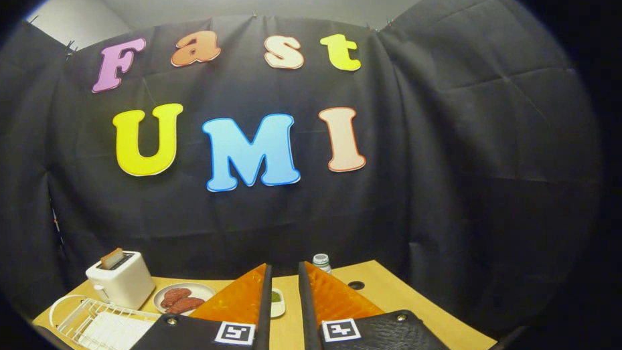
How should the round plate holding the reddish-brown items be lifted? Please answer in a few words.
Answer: Keep it level and steady.
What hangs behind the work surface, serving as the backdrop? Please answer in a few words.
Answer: Black fabric with colourful letters.
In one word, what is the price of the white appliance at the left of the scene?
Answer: Unknown
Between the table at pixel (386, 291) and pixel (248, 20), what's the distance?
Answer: ~1.417 m
